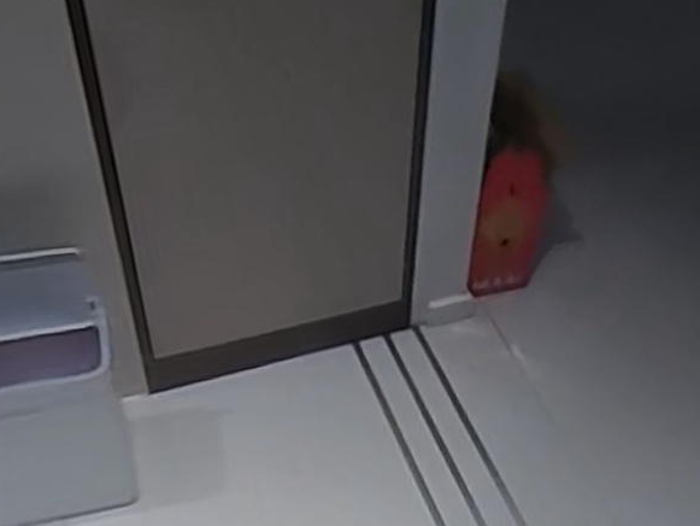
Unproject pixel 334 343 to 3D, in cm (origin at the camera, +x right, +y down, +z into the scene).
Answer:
(-2.7, 13.9, 166.5)

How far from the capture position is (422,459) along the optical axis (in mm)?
1692

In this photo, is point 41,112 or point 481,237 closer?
point 41,112

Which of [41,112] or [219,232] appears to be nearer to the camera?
[41,112]

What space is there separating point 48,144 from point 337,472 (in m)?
0.687

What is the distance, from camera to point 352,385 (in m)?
1.661

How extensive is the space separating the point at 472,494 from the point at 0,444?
2.591 ft

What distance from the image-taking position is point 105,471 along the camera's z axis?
139.7 cm

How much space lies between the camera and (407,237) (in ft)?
5.209

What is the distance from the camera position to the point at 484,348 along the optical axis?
5.720 feet

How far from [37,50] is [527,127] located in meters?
0.981

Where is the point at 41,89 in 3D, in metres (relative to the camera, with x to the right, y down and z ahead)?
(-0.396, -0.222, 1.267)

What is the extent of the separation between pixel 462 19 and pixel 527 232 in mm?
476

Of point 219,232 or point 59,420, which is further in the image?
point 219,232

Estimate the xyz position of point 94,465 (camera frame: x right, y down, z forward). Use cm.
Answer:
(-36.6, 29.0, 138.7)

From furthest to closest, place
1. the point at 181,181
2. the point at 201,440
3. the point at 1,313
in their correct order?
1. the point at 201,440
2. the point at 181,181
3. the point at 1,313

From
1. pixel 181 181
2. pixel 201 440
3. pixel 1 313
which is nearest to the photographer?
pixel 1 313

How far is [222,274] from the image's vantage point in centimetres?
155.4

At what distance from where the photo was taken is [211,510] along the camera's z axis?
4.728ft

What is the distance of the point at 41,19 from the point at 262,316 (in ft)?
2.029

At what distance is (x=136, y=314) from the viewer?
1553 millimetres

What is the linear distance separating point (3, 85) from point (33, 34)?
10.9 centimetres

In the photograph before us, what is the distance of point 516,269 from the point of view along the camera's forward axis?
1.733 meters
